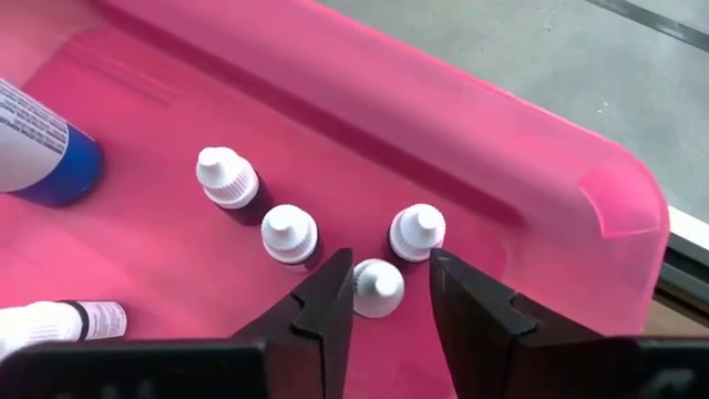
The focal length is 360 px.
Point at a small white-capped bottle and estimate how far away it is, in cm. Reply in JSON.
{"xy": [378, 287], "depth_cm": 10.3}
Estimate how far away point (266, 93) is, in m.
0.16
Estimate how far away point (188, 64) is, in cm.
17.0
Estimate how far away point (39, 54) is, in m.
0.17
